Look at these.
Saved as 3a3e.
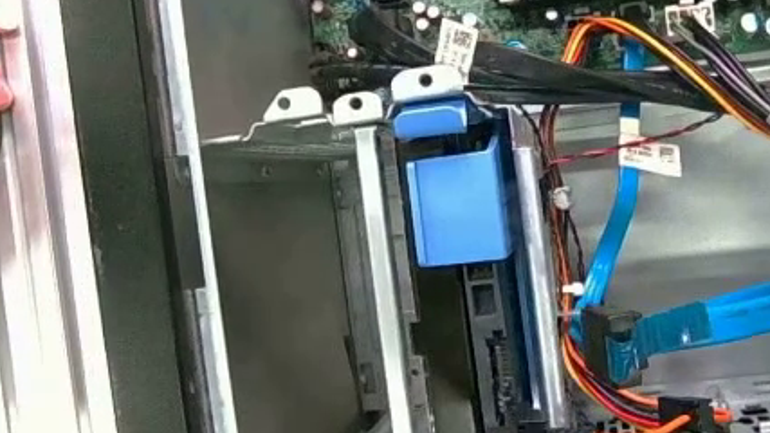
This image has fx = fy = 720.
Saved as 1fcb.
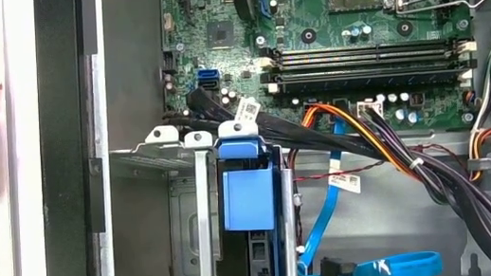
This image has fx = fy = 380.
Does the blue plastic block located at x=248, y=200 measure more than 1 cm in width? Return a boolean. True
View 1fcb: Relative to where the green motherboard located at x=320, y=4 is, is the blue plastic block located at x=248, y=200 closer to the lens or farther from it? Closer
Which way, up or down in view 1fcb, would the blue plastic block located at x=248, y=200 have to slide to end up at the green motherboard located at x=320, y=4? Up
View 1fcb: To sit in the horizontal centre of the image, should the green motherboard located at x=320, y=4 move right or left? Left
